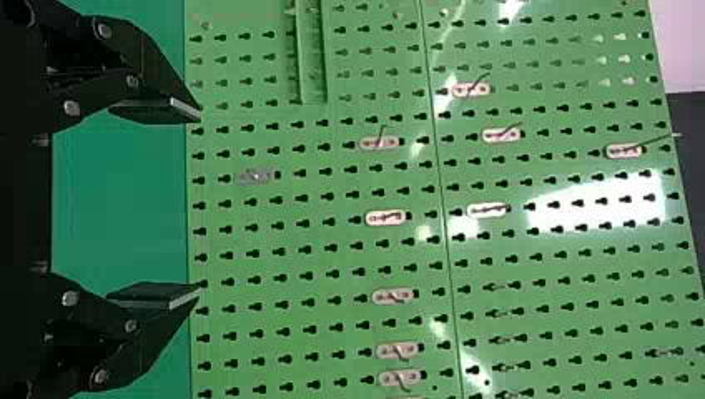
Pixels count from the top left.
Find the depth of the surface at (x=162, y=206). about 0.712 meters
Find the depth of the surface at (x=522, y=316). about 0.712 meters
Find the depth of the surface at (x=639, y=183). about 0.750 meters
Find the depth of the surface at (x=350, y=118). about 0.755 meters
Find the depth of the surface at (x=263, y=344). about 0.693 meters
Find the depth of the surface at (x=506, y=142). about 0.754 meters
